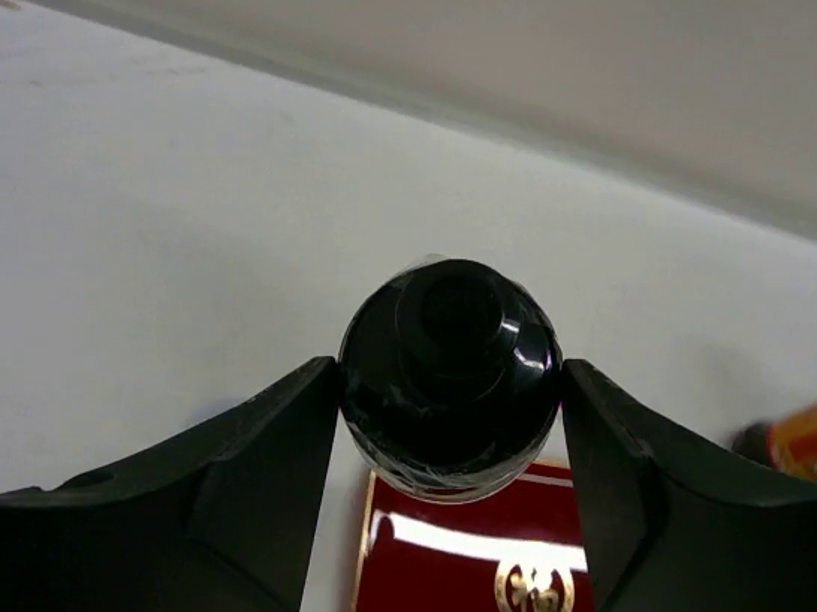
Would you mind estimating how wide the tall bottle is?
Answer: 5.1 centimetres
Tell me how far into the scene the tall bottle sits, measured from the camera.
Answer: 12.1 centimetres
